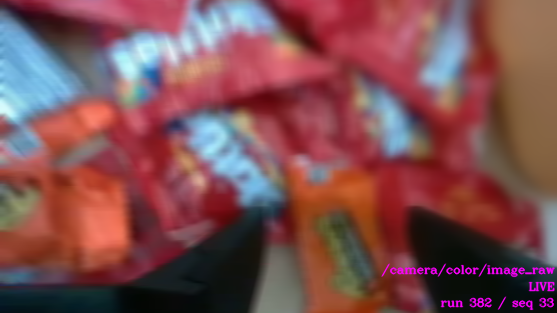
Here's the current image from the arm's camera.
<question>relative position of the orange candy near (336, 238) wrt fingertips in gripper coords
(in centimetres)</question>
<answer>left by 0.1, down by 0.7, back by 0.5</answer>
